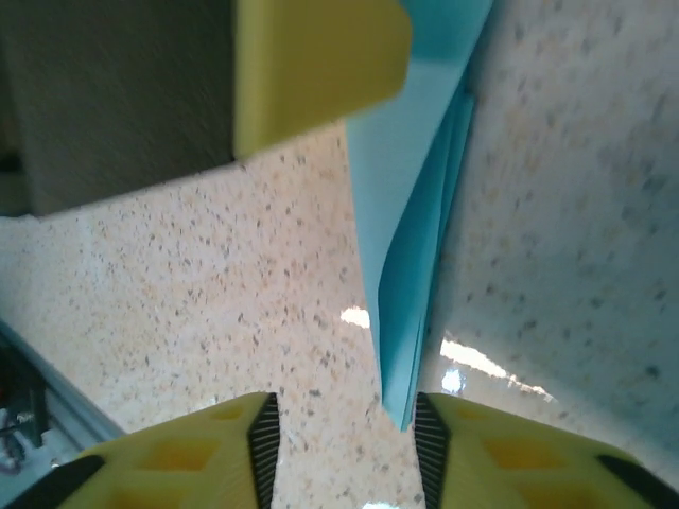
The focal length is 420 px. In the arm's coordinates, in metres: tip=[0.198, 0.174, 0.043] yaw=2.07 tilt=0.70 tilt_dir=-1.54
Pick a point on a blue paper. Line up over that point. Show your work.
Blue paper: at (406, 143)
Going straight down, the gripper lands at: (419, 360)
Gap right in the image ≈ -0.005 m
Gap up in the image ≈ 0.062 m
Image right, in the arm's axes = (cos(yaw), sin(yaw)) = (cos(2.07), sin(2.07)) = (-0.479, 0.878)
Image up, in the arm's axes = (-sin(yaw), cos(yaw)) = (-0.878, -0.479)
Move = gap right × image right + gap up × image up = -0.005 × (-0.479, 0.878) + 0.062 × (-0.878, -0.479) = (-0.052, -0.034) m
New position = tip + move = (0.198, 0.174) + (-0.052, -0.034) = (0.146, 0.140) m
Distance to move = √((-0.052)² + (-0.034)²) = 0.062 m
Lined up already (within 0.02 m)? 0.062 ≥ 0.02, so no
